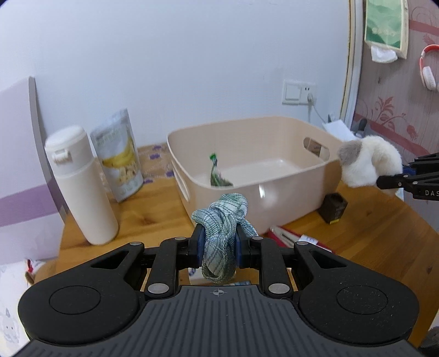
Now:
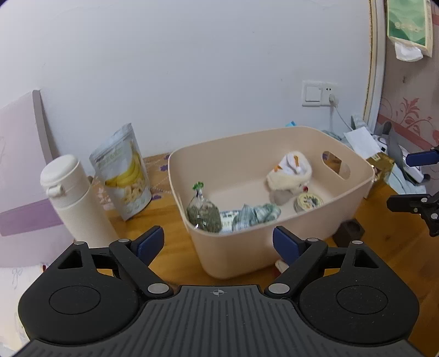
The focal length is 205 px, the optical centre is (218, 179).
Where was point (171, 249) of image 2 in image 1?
[167, 225]
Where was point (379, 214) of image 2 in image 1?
[359, 194]
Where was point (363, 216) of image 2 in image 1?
[344, 195]
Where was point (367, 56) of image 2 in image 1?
[345, 59]
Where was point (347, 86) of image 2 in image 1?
[325, 86]
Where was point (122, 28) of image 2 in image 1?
[121, 22]
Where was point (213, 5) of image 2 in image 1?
[206, 7]
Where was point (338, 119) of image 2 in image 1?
[316, 117]
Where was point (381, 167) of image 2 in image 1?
hidden
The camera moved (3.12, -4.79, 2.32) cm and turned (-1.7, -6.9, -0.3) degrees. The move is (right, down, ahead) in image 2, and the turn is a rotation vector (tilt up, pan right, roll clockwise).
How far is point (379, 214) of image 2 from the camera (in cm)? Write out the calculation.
Match in image 1: (359, 194)
Lens distortion: too large to triangulate
Depth ~ 32.6 cm
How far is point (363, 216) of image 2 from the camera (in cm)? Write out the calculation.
Match in image 1: (344, 195)
Lens distortion: too large to triangulate
Depth ~ 32.9 cm
